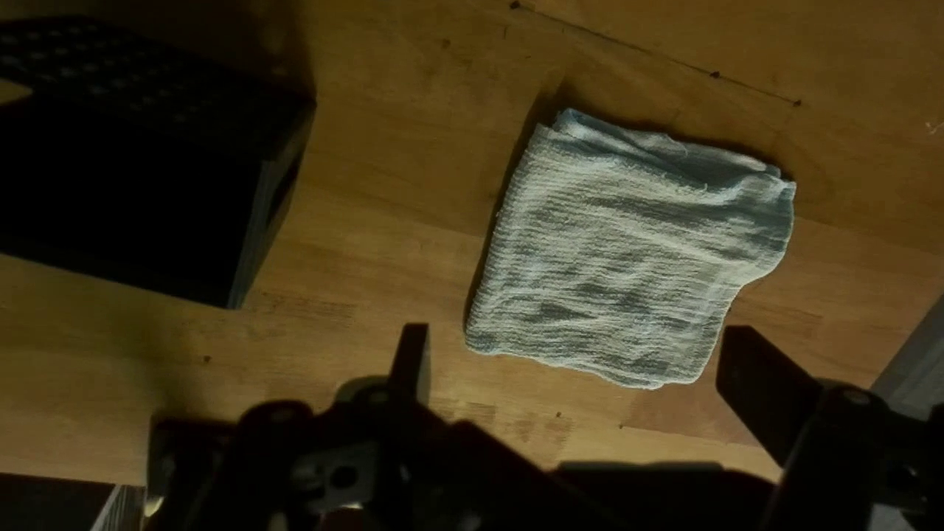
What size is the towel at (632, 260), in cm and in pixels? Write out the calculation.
Real span ≈ 20.3 cm
Opposite edges: (602, 376), (666, 135)
Span in the image = √((666 − 602)² + (376 − 135)²) = 249 px
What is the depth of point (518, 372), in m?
0.466
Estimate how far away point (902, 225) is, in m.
0.442
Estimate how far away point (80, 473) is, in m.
0.460
